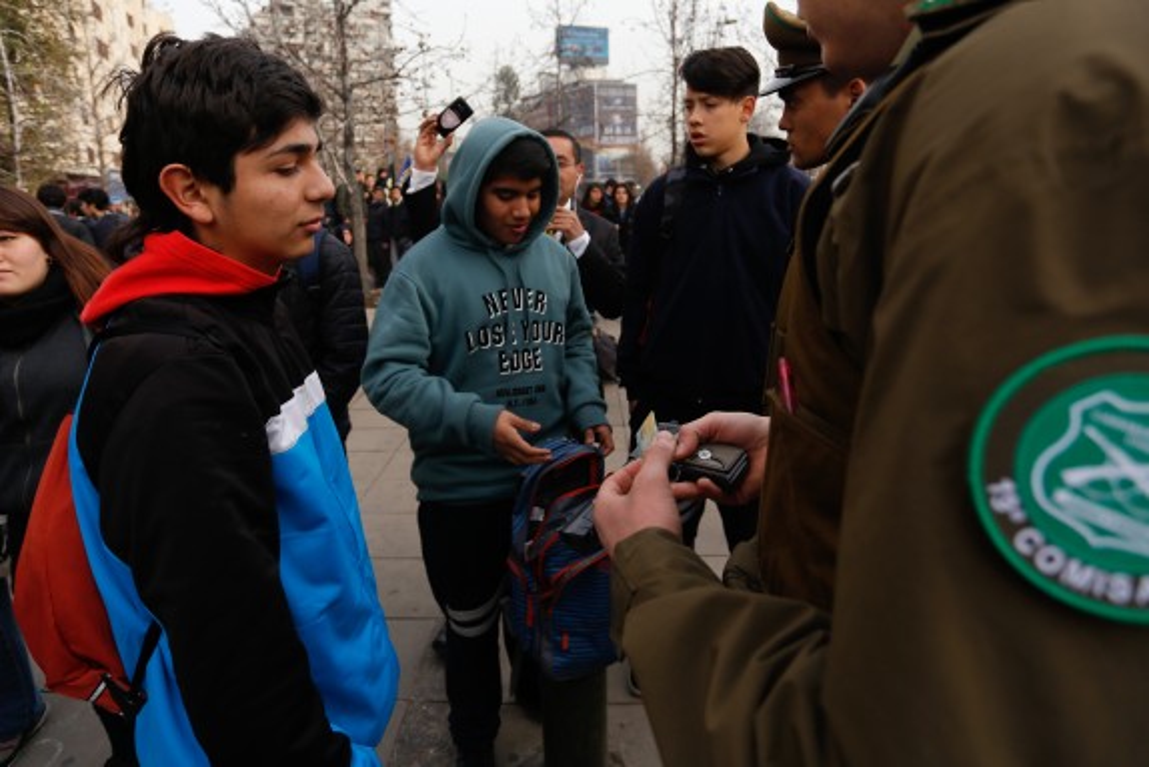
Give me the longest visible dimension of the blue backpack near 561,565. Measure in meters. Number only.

0.41

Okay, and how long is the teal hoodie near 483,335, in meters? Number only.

0.74

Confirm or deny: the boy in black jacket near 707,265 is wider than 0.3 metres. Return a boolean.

True

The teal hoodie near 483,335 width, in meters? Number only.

0.42

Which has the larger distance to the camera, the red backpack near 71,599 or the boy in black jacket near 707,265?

boy in black jacket

